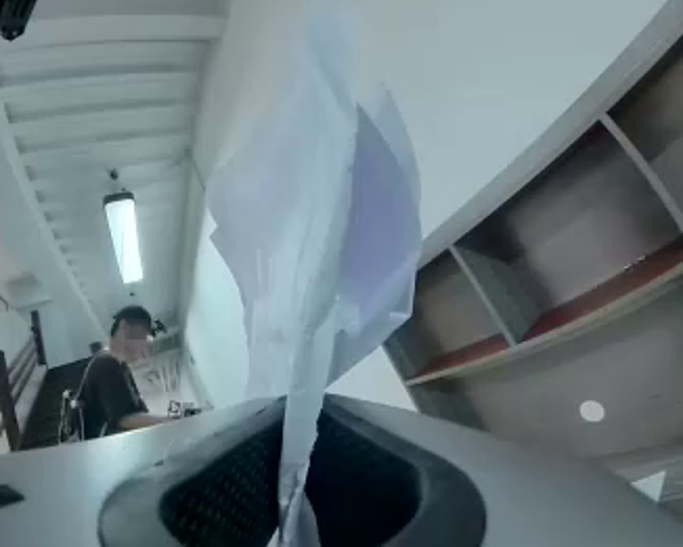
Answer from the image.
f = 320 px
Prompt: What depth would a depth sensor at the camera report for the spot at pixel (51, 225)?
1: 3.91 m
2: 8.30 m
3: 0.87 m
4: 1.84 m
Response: 4: 1.84 m

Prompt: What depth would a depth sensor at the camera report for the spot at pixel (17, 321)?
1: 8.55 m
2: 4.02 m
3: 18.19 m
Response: 2: 4.02 m

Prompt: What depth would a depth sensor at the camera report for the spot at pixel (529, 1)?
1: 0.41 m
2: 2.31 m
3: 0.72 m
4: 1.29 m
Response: 1: 0.41 m

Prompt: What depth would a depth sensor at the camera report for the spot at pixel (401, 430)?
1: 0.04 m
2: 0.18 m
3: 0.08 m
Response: 3: 0.08 m

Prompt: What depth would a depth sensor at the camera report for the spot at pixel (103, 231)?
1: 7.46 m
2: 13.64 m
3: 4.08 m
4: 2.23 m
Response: 4: 2.23 m

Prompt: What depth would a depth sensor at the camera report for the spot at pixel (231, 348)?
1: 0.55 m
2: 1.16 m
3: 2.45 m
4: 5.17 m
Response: 3: 2.45 m

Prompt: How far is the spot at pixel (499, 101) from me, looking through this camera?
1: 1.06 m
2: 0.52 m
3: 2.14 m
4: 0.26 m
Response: 2: 0.52 m

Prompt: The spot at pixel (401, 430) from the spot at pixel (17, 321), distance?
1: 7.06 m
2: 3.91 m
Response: 1: 7.06 m

